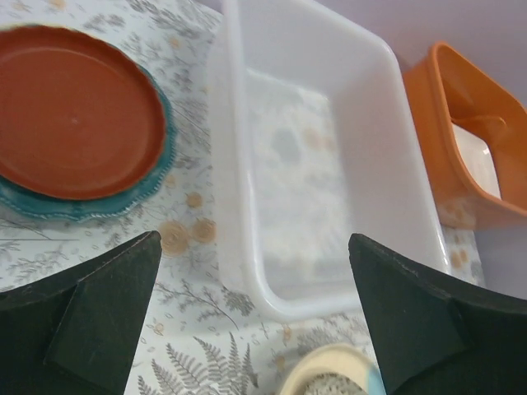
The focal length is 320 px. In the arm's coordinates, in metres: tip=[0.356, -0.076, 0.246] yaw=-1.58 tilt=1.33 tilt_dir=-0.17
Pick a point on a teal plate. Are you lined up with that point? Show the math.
Teal plate: at (82, 211)
Spot straight below the gripper: (132, 290)
Offset right in the picture ≈ -0.062 m
Offset up in the picture ≈ 0.061 m
Picture right, in the arm's axes = (cos(yaw), sin(yaw)) = (cos(-1.58), sin(-1.58)) = (-0.009, -1.000)
Picture up, in the arm's axes = (-sin(yaw), cos(yaw)) = (1.000, -0.009)
Move = offset right · picture right + offset up · picture up = -0.062 · (-0.009, -1.000) + 0.061 · (1.000, -0.009) = (0.062, 0.061) m
Goal = tip + move = (0.356, -0.076) + (0.062, 0.061) = (0.418, -0.015) m
Distance to move = √(0.062² + 0.061²) = 0.087 m
Lined up (within 0.02 m)? 0.087 ≥ 0.02, so no
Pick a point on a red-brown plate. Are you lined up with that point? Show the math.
Red-brown plate: at (78, 115)
Spot straight below the gripper: (132, 290)
Offset right in the picture ≈ -0.085 m
Offset up in the picture ≈ 0.159 m
Picture right, in the arm's axes = (cos(yaw), sin(yaw)) = (cos(-1.58), sin(-1.58)) = (-0.009, -1.000)
Picture up, in the arm's axes = (-sin(yaw), cos(yaw)) = (1.000, -0.009)
Move = offset right · picture right + offset up · picture up = -0.085 · (-0.009, -1.000) + 0.159 · (1.000, -0.009) = (0.160, 0.084) m
Goal = tip + move = (0.356, -0.076) + (0.160, 0.084) = (0.516, 0.008) m
Distance to move = √(0.160² + 0.084²) = 0.181 m
Lined up (within 0.02 m)? 0.181 ≥ 0.02, so no
